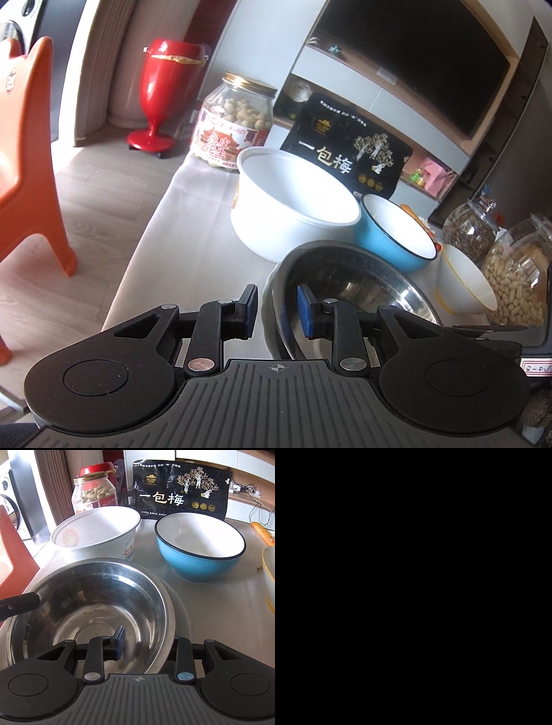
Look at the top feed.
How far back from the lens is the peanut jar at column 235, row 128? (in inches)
13.6 inches
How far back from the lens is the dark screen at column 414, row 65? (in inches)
54.6 inches
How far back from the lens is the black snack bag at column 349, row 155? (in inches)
18.1 inches
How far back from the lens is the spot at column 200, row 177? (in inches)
13.4 inches
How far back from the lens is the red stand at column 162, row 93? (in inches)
36.0 inches
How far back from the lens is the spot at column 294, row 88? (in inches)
58.4 inches
